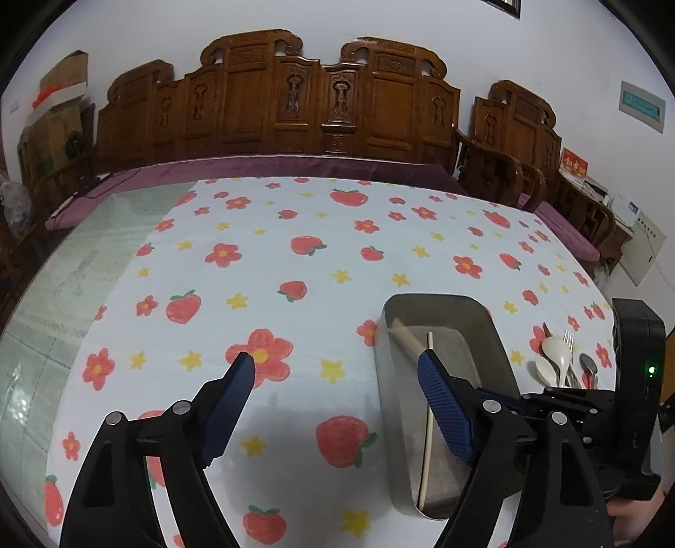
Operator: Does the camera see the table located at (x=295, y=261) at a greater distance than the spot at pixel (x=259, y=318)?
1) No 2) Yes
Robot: 2
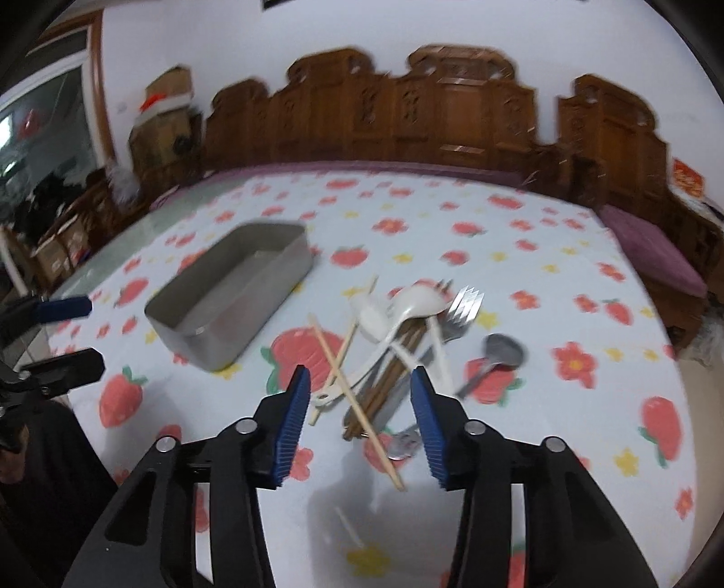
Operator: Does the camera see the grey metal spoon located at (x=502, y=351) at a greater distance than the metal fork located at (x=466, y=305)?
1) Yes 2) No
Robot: 2
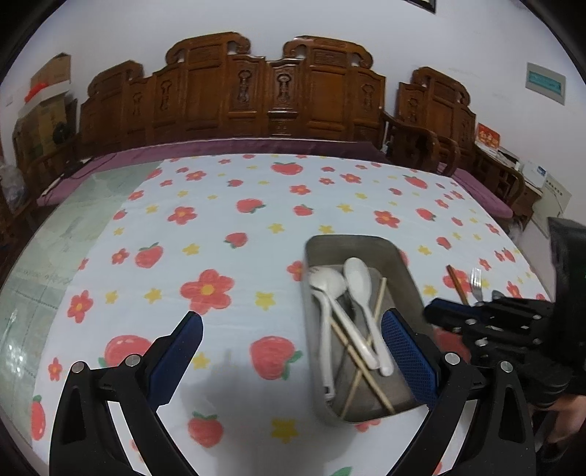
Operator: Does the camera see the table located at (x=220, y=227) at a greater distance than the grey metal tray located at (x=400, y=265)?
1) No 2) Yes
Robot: 2
